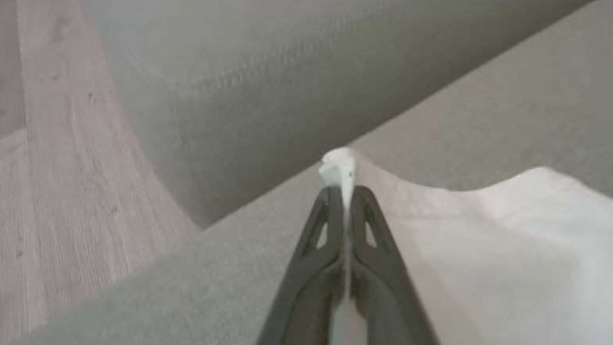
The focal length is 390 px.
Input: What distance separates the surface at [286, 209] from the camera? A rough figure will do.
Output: approximately 19 cm
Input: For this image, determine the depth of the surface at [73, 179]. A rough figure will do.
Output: approximately 74 cm
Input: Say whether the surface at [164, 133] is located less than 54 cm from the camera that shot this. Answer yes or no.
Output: yes
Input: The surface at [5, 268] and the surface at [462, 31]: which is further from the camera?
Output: the surface at [5, 268]
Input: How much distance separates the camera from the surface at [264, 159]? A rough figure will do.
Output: approximately 36 cm
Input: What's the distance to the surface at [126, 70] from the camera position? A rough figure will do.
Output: approximately 37 cm
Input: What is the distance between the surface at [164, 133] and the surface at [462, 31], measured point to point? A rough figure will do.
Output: approximately 31 cm
